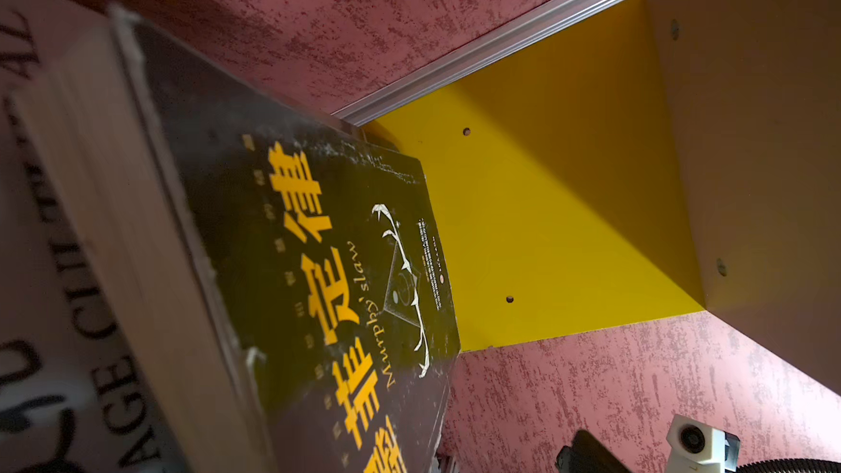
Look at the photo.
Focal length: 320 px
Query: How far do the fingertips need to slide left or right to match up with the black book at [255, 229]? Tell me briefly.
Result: Measured left/right from the fingertips, the black book at [255, 229] sits 3.7 centimeters left.
